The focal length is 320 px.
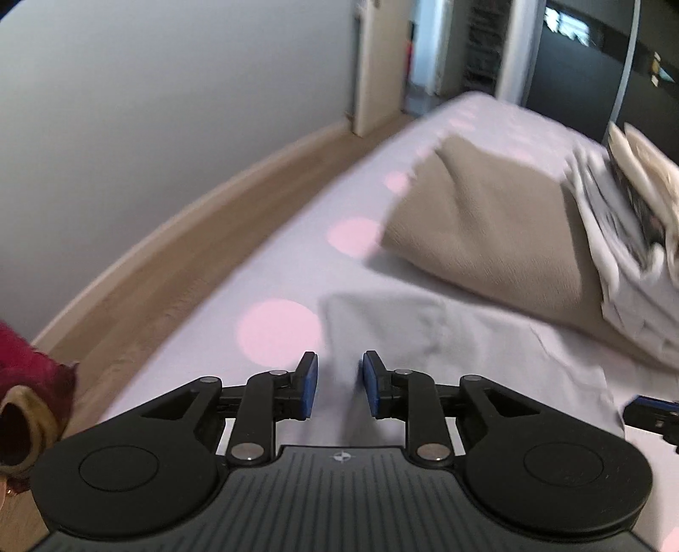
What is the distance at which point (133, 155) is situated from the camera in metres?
0.775

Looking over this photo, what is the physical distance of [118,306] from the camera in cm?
83.0

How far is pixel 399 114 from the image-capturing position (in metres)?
2.197

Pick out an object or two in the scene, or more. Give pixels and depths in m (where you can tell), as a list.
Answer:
- wooden floor [178,263]: 0.971 m
- folded tan garment [480,225]: 0.274 m
- bed sheet [276,327]: 0.256 m
- light grey shirt [458,340]

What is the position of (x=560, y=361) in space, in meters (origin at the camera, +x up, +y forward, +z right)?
(-0.082, 0.246, 0.217)

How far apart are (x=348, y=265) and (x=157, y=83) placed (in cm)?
92.2

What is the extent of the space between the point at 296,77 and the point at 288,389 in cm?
150.6

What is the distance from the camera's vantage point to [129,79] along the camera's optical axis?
625mm

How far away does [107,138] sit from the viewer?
0.664m

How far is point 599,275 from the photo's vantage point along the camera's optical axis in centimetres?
21.7

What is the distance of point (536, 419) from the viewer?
0.061 m

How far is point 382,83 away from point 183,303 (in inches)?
71.70

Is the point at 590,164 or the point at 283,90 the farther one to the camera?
the point at 283,90

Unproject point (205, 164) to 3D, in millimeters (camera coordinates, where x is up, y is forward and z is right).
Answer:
(432, 1060, -511)

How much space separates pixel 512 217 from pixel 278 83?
4.165 feet

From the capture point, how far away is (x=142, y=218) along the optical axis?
91.1 cm

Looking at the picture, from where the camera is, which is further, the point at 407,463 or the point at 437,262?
the point at 437,262

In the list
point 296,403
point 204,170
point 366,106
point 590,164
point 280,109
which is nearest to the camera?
point 296,403
